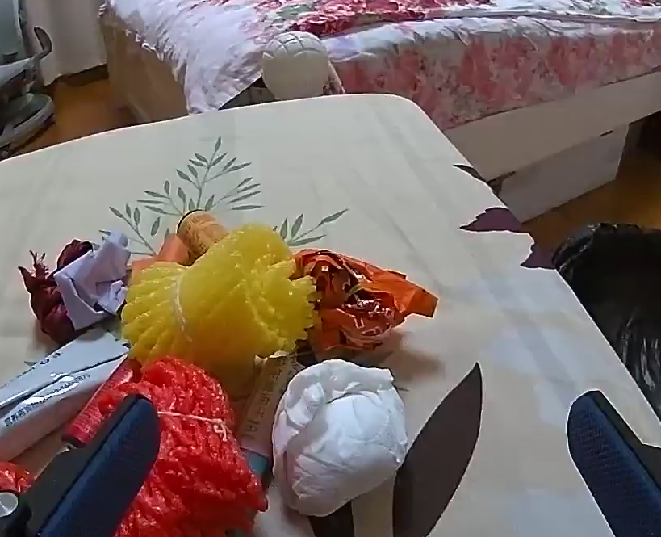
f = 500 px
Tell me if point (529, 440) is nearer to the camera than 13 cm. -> No
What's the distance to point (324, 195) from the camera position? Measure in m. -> 0.321 m
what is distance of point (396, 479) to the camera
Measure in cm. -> 17.6 cm
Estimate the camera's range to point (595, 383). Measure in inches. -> 8.1 in
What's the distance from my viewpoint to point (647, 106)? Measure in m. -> 1.341 m
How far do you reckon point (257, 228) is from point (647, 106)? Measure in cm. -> 165.3 cm
